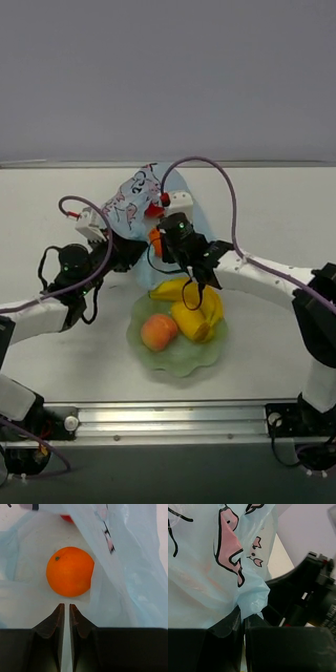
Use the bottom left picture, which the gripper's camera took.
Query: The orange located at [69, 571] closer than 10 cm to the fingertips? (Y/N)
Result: Y
